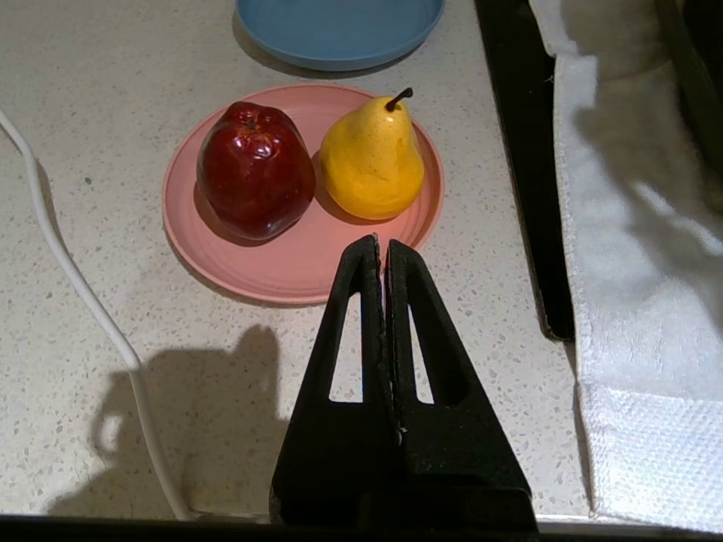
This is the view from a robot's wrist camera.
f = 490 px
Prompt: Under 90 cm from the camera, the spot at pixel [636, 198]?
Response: Yep.

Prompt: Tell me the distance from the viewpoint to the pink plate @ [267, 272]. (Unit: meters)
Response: I'd estimate 0.344 m.

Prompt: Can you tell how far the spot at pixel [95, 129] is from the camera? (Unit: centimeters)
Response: Estimated at 42.1 cm.

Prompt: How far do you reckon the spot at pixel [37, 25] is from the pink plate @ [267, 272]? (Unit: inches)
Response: Roughly 16.3 in in a straight line.

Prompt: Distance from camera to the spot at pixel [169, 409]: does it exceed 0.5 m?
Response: Nope.

